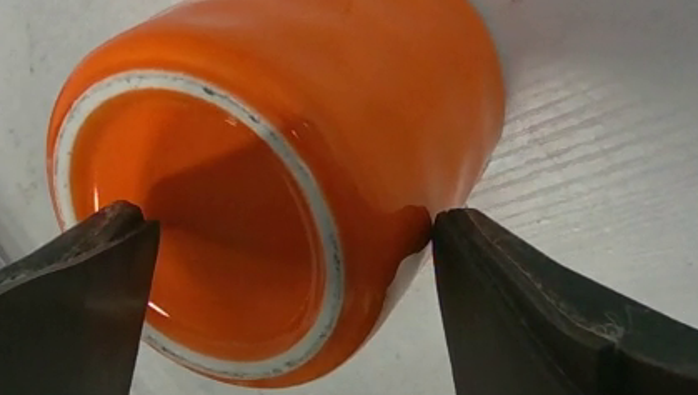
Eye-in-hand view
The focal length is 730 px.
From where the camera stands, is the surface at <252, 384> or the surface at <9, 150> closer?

The surface at <252, 384>.

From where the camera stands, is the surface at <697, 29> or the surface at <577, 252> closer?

The surface at <697, 29>.

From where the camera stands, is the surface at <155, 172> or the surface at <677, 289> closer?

The surface at <155, 172>.

